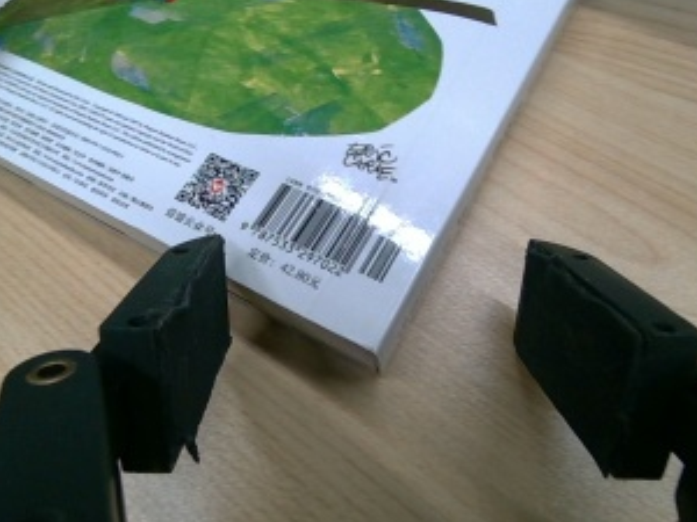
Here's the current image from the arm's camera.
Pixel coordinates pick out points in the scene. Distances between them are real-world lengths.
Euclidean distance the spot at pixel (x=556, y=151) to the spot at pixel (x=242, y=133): 8.0 centimeters
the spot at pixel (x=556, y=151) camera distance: 13.2 centimeters
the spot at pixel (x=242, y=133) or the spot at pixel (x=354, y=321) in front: The spot at pixel (x=354, y=321)
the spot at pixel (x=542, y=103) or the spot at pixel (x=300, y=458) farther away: The spot at pixel (x=542, y=103)
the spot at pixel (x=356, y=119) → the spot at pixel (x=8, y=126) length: 8.8 centimeters
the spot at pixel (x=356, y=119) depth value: 10.4 centimeters
